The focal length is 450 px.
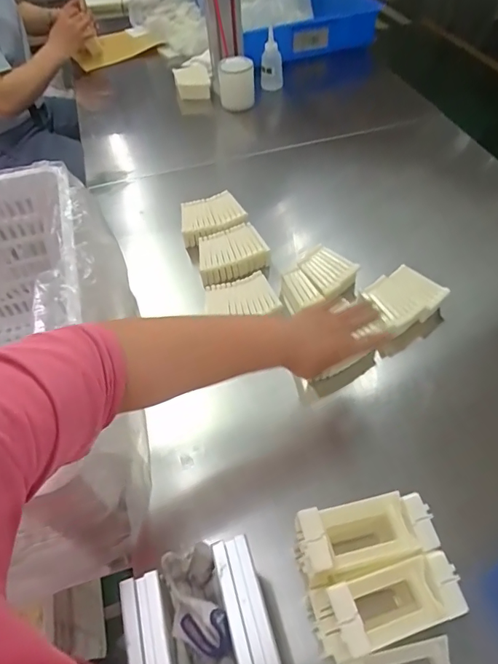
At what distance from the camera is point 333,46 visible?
1267 mm

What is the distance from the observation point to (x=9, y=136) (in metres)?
1.37

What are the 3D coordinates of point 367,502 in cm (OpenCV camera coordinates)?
(11.2, 16.2, 42.8)

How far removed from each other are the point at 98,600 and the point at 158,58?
151.0 centimetres

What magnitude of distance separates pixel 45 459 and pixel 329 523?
275 mm

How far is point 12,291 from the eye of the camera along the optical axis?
33.35 inches

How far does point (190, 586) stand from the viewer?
0.37 metres

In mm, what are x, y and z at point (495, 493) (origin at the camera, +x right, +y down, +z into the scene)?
(1140, 746, 2091)

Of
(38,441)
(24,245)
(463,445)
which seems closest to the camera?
(38,441)

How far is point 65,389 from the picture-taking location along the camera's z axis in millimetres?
279

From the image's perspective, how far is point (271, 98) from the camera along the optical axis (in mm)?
1179

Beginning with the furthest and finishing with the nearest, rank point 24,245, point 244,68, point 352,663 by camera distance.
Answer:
point 244,68 → point 24,245 → point 352,663

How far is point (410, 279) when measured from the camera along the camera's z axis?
65.5 cm

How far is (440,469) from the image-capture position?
7.163ft

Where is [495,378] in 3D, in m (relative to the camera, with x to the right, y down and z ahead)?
(1.212, 0.227, 2.224)

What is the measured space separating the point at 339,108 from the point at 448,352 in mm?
1466

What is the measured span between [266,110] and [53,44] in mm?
716

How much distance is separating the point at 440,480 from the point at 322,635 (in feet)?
6.67

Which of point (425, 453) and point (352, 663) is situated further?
point (425, 453)

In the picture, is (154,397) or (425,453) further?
(425,453)

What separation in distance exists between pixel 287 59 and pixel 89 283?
3.091ft

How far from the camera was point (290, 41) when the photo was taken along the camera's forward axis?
1.15 m

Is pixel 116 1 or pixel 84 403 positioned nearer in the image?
pixel 84 403
